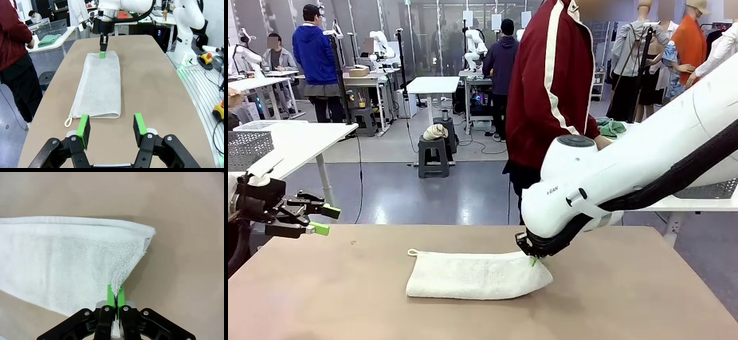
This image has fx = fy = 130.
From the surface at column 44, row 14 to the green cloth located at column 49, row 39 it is 12.4 ft.
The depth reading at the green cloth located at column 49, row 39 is 3.1 ft.
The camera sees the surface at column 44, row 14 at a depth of 11.5 ft.
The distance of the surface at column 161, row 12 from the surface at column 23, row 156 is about 9.3 ft.
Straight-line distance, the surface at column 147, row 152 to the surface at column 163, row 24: 7.6 ft.
